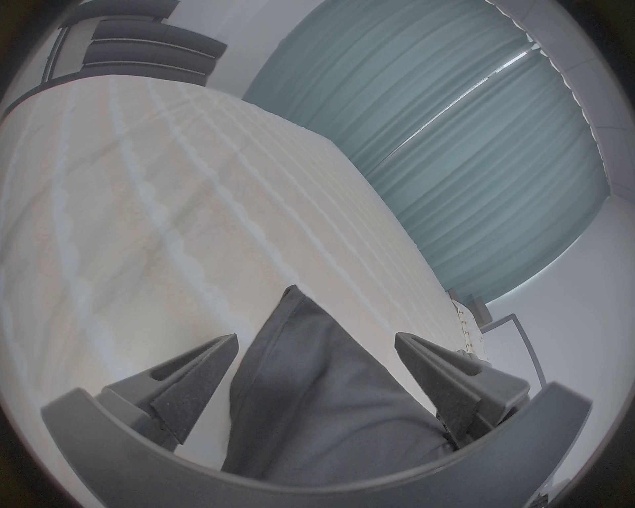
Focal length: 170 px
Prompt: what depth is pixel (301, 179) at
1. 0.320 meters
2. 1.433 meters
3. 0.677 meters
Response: 1

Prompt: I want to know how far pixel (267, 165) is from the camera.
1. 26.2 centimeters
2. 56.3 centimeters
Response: 1

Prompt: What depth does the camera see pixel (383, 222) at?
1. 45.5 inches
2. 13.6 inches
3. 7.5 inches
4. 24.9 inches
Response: 4

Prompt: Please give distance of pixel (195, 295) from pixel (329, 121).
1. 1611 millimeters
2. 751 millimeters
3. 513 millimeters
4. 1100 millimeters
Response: 1

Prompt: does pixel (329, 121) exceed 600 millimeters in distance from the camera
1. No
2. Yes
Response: 2

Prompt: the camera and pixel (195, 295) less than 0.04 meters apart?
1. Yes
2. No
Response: 2

